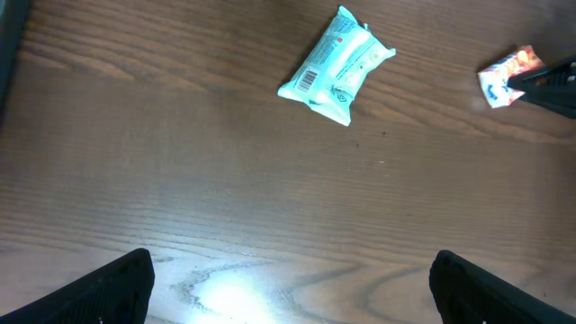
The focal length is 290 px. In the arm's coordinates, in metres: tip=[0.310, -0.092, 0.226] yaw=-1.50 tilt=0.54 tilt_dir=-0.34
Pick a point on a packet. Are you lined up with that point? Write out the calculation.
Packet: at (348, 53)
Spot straight below the gripper: (239, 199)
Offset right in the image ~ 0.112 m
Offset up in the image ~ 0.162 m
Image right, in the arm's axes = (cos(yaw), sin(yaw)) = (cos(-1.50), sin(-1.50)) = (0.071, -0.997)
Image up, in the arm's axes = (-sin(yaw), cos(yaw)) = (0.997, 0.071)
Move = offset right * image right + offset up * image up = 0.112 * (0.071, -0.997) + 0.162 * (0.997, 0.071) = (0.169, -0.100) m
New position = tip + move = (0.310, -0.092) + (0.169, -0.100) = (0.479, -0.192) m
Length of the move = sqrt(0.169**2 + (-0.100)**2) = 0.196 m
Lined up (within 0.02 m)? 0.196 >= 0.02, so no
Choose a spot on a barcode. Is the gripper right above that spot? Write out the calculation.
Barcode: at (307, 81)
Spot straight below the gripper: (239, 199)
Offset right in the image ~ 0.066 m
Offset up in the image ~ 0.127 m
Image right, in the arm's axes = (cos(yaw), sin(yaw)) = (cos(-1.50), sin(-1.50)) = (0.071, -0.997)
Image up, in the arm's axes = (-sin(yaw), cos(yaw)) = (0.997, 0.071)
Move = offset right * image right + offset up * image up = 0.066 * (0.071, -0.997) + 0.127 * (0.997, 0.071) = (0.131, -0.057) m
New position = tip + move = (0.310, -0.092) + (0.131, -0.057) = (0.441, -0.149) m
Length of the move = sqrt(0.131**2 + (-0.057)**2) = 0.143 m
Lined up (within 0.02 m)? 0.143 >= 0.02, so no
